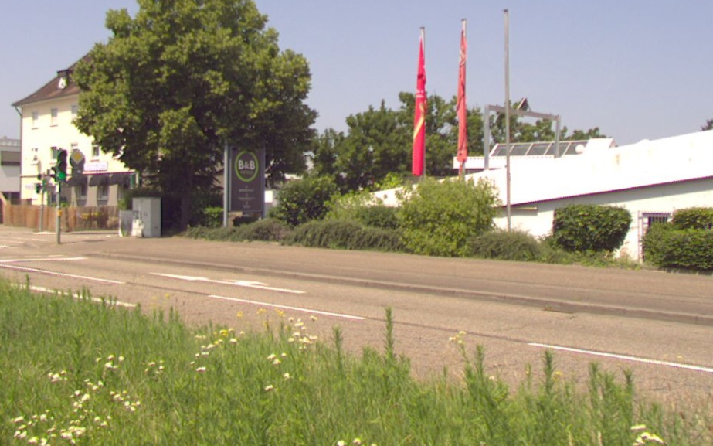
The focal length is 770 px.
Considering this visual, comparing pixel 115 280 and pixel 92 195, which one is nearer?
pixel 115 280

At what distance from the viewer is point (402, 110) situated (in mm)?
53299

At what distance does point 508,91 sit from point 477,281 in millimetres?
7567

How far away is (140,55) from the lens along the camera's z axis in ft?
88.1

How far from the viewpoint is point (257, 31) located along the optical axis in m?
32.1

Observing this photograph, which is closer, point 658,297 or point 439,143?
point 658,297

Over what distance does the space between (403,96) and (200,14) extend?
1093 inches

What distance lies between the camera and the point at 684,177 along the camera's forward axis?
25.4m

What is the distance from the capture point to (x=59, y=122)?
57531 mm

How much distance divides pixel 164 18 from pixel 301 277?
49.6 feet

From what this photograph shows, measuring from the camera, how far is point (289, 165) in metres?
31.9

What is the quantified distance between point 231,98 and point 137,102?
4.05 meters

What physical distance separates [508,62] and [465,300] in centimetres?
946

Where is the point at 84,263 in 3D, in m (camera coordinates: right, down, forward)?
(-7.14, 1.02, 19.81)

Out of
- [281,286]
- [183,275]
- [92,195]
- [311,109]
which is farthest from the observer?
[92,195]

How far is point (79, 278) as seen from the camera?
15292 mm

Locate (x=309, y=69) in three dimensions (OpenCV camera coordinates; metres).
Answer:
(-1.90, -5.88, 30.05)

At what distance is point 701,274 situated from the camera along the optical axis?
16107 mm

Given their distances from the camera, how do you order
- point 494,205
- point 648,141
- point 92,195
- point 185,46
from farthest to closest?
point 92,195
point 648,141
point 185,46
point 494,205

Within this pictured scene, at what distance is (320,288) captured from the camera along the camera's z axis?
1459 cm

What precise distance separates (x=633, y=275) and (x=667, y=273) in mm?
1208

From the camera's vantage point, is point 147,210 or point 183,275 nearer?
point 183,275

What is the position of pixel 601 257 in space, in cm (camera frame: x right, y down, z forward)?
(557, 74, 1828)
